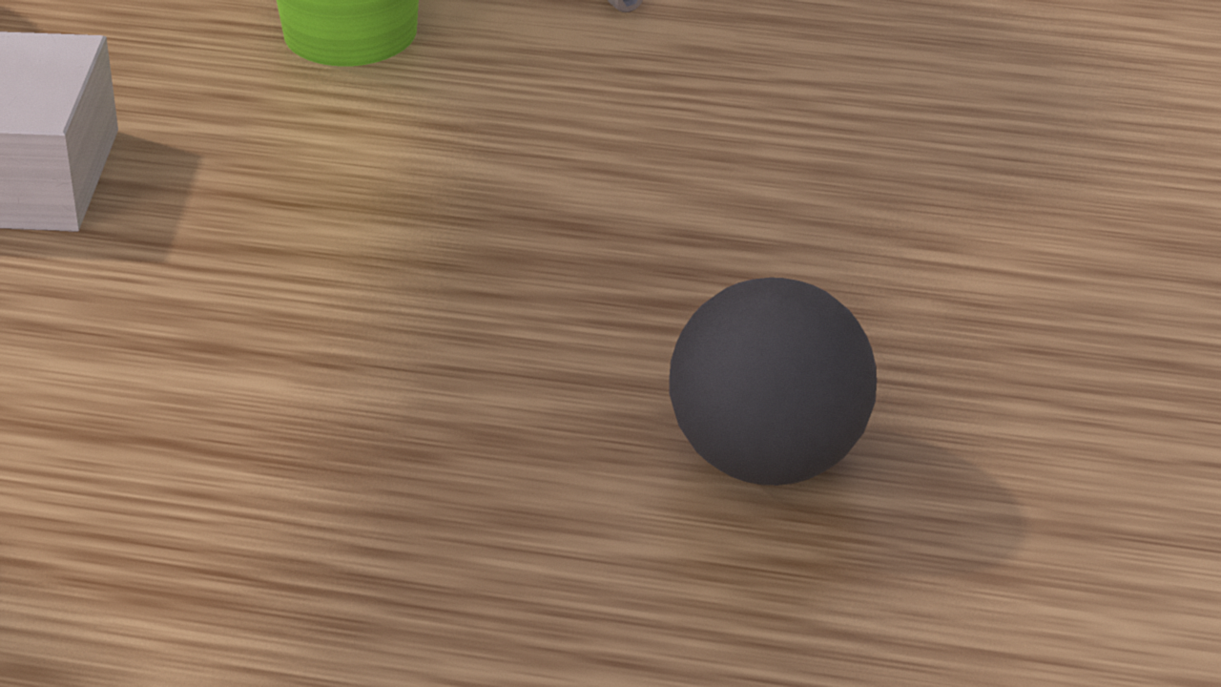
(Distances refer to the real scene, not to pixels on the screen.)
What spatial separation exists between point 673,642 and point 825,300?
10.2 centimetres

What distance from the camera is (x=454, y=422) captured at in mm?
821

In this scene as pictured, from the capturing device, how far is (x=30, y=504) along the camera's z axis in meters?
0.793

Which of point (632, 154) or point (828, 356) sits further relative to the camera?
point (632, 154)

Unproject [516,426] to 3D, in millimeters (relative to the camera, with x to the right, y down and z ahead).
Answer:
(-27, 23, 819)

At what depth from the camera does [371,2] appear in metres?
0.959

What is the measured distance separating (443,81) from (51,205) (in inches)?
5.73

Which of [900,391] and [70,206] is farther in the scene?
[70,206]

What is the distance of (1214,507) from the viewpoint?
0.789m

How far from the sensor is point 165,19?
100.0 centimetres

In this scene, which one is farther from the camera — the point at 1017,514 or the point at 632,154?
the point at 632,154

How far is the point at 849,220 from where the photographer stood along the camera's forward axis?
2.951ft

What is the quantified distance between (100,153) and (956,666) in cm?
34.0

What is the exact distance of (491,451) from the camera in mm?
810

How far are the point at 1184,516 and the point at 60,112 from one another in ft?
1.177

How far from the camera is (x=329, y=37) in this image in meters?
0.967

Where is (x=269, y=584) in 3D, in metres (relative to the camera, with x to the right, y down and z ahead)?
(-0.090, 0.064, 0.766)
